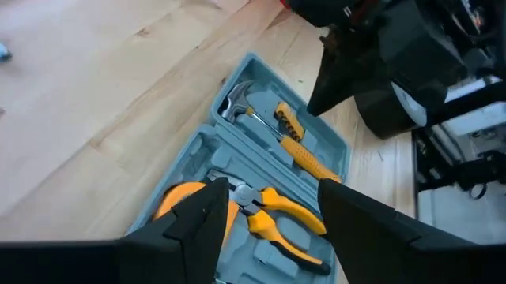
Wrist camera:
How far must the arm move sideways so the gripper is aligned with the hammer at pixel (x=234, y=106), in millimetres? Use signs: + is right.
-32
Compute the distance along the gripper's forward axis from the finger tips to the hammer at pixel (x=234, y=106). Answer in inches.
6.6
